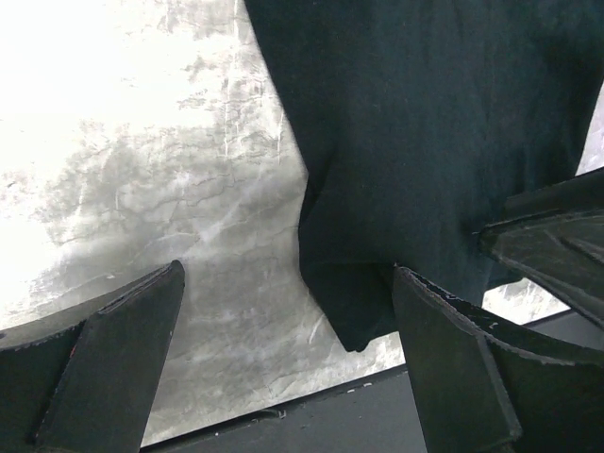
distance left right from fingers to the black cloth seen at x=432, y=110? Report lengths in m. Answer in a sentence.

The left/right gap between the gripper fingers and the black cloth seen at x=432, y=110 measures 0.072 m to the right.

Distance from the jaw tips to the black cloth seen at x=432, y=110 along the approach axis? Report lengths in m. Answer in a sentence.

The along-axis distance from the fingertips to the black cloth seen at x=432, y=110 works out to 0.086 m.

